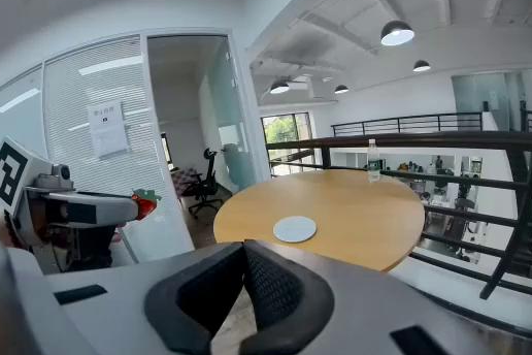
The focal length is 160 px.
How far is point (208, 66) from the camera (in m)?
2.289
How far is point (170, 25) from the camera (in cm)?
123.0
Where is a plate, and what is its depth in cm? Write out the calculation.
Position in the image: (294, 228)
Endpoints: (273, 229), (316, 229)
Span in the image = 316 − 273 = 43 px
Actual span ≈ 15.4 cm
Depth = focal length × actual span ÷ span in the image = 160 × 15.4 ÷ 43 = 57.3 cm
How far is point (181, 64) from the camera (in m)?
3.304
